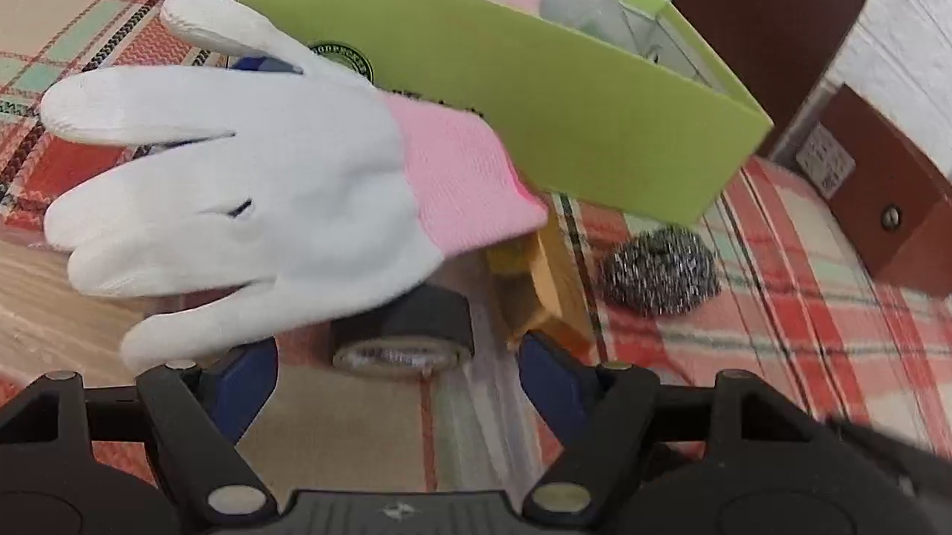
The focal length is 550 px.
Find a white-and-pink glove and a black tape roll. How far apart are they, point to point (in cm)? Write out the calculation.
White-and-pink glove: at (316, 194), depth ≈ 15.8 cm
Black tape roll: at (419, 334), depth ≈ 16.3 cm
Gap in the image plane ≈ 5.2 cm
Depth gap = 16.3 - 15.8 = 0.5 cm
Total distance = √(gap in the image plane² + depth gap²) = √(5.2² + 0.5²) = 5.2 cm
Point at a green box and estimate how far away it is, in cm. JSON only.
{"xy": [600, 123], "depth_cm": 25.2}
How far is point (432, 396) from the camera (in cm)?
18.0
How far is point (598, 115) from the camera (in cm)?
24.8
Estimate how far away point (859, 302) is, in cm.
33.8
